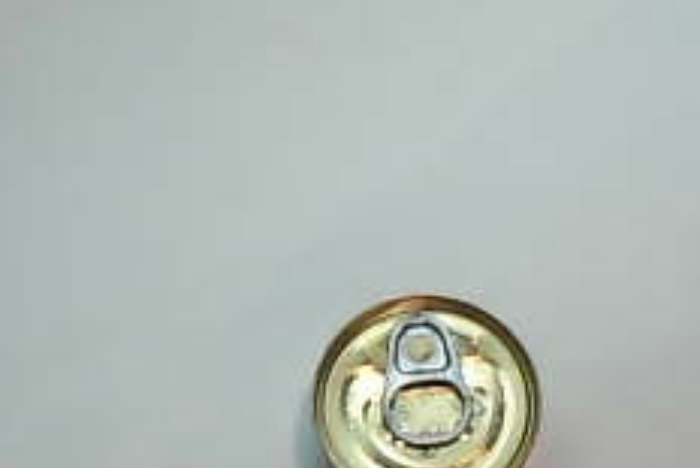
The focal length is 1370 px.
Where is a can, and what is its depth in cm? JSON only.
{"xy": [420, 387], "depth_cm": 28.9}
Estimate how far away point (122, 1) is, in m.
0.417
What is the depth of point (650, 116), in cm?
41.0
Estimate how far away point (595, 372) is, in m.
0.368
